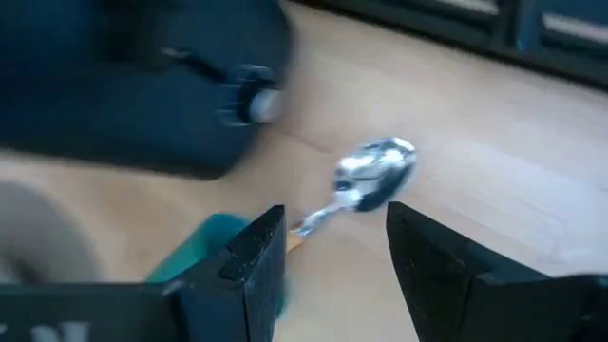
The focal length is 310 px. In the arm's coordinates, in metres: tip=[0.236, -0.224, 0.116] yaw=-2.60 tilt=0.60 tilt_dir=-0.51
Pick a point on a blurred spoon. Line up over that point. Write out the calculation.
Blurred spoon: at (366, 180)
Going straight down, the gripper lands at: (370, 219)
Offset right in the picture ~ -0.002 m
Offset up in the picture ~ 0.027 m
Picture right, in the arm's axes = (cos(yaw), sin(yaw)) = (cos(-2.60), sin(-2.60)) = (-0.857, -0.516)
Picture up, in the arm's axes = (-sin(yaw), cos(yaw)) = (0.516, -0.857)
Move = offset right * picture right + offset up * picture up = -0.002 * (-0.857, -0.516) + 0.027 * (0.516, -0.857) = (0.016, -0.022) m
Target = tip + move = (0.236, -0.224) + (0.016, -0.022) = (0.252, -0.246) m
Distance to move = sqrt(0.016**2 + (-0.022)**2) = 0.027 m
Lined up already (within 0.02 m)? 0.027 >= 0.02, so no
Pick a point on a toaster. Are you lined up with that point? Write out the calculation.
Toaster: at (123, 77)
Going straight down, the gripper lands at: (370, 219)
Offset right in the picture ~ -0.074 m
Offset up in the picture ~ 0.054 m
Picture right, in the arm's axes = (cos(yaw), sin(yaw)) = (cos(-2.60), sin(-2.60)) = (-0.857, -0.516)
Picture up, in the arm's axes = (-sin(yaw), cos(yaw)) = (0.516, -0.857)
Move = offset right * picture right + offset up * picture up = -0.074 * (-0.857, -0.516) + 0.054 * (0.516, -0.857) = (0.091, -0.008) m
Target = tip + move = (0.236, -0.224) + (0.091, -0.008) = (0.327, -0.232) m
Distance to move = sqrt(0.091**2 + (-0.008)**2) = 0.091 m
Lined up (within 0.02 m)? 0.091 >= 0.02, so no
